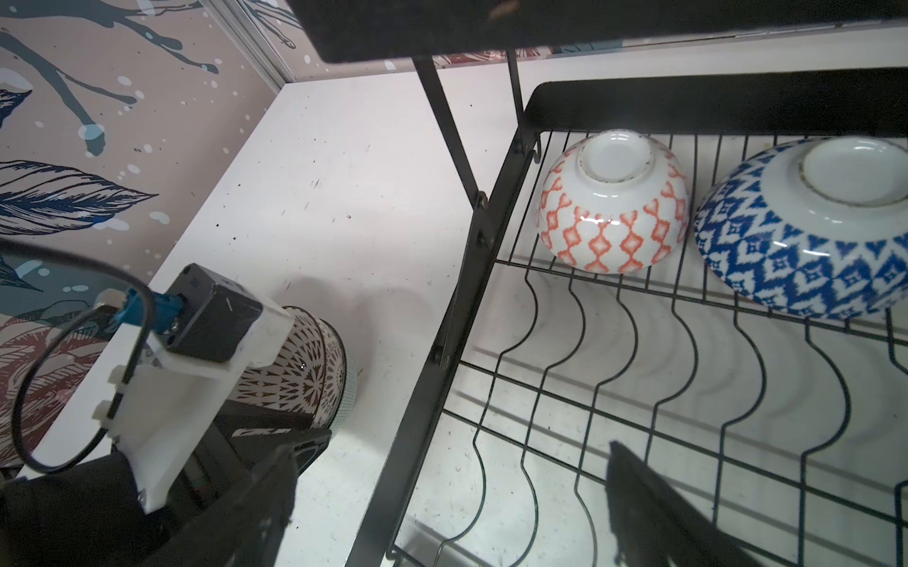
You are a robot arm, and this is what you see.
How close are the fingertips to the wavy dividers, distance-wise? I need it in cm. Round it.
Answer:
18 cm
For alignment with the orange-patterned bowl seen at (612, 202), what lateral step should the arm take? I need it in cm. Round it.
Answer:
11 cm right
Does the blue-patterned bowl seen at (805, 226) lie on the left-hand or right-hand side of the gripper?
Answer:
Right
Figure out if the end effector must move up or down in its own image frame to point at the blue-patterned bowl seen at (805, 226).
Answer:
Up
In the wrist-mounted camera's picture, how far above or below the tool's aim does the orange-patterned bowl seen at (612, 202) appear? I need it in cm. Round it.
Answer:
3 cm up
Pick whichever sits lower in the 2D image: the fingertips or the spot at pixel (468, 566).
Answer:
The spot at pixel (468, 566)
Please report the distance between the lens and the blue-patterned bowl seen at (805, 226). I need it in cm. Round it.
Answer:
18 cm
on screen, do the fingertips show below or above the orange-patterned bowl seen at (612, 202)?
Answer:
Below
